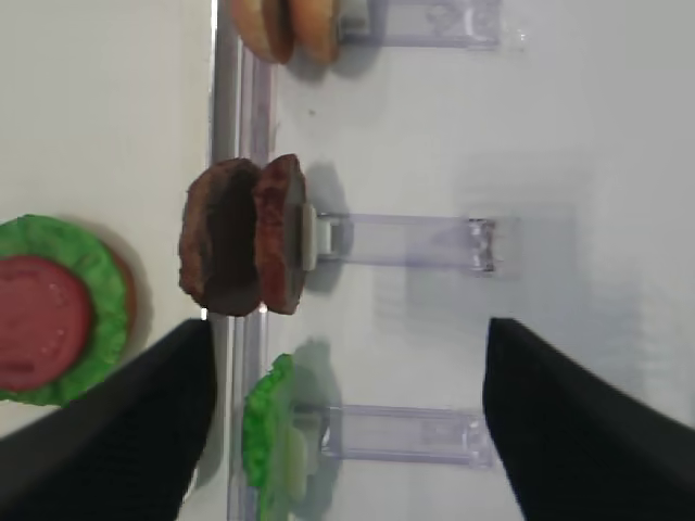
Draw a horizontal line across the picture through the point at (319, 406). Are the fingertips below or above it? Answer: The fingertips appear above the point at (319, 406) in the picture.
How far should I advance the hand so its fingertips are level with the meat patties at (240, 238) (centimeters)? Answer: Around 17.4 centimeters forward.
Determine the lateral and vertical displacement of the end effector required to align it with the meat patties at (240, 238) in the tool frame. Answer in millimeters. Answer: You'd move 60 millimeters to the left and 39 millimeters down.
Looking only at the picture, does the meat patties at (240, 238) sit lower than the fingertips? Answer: No.
